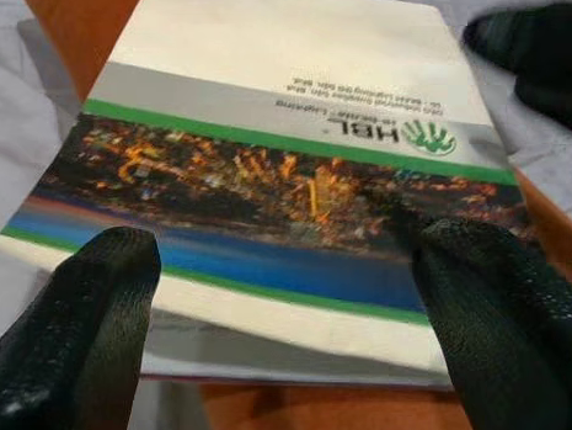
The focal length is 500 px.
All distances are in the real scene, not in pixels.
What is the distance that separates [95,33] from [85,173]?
0.561ft

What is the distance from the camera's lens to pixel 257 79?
0.25m

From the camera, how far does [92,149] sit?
0.653ft

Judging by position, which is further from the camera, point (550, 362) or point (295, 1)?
point (295, 1)

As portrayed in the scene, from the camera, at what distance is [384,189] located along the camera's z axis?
0.21m

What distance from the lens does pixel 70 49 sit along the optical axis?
330 mm

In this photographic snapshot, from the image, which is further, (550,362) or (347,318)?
(347,318)

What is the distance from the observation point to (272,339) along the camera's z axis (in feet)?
0.56

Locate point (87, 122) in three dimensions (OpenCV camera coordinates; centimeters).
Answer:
(-8.6, -4.0, 20.8)

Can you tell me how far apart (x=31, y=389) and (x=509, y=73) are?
15.3 cm

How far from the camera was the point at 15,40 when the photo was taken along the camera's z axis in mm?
388

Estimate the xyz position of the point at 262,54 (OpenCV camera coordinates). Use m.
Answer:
(-0.013, -0.085, 0.263)

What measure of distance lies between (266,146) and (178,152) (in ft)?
0.13

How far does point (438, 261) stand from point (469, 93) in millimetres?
203

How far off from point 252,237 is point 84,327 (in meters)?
0.12

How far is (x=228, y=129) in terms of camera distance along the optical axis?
0.22m

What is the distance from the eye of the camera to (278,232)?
18.9 centimetres

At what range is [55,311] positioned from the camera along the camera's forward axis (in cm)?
6.6

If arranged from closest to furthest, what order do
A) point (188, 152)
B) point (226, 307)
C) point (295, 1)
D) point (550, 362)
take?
point (550, 362) < point (226, 307) < point (188, 152) < point (295, 1)

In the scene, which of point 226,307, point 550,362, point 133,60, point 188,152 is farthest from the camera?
point 133,60

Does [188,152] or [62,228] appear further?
[188,152]

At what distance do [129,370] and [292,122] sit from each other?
16.7 centimetres

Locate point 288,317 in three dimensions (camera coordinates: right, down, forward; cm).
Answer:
(0.0, 3.5, 17.0)
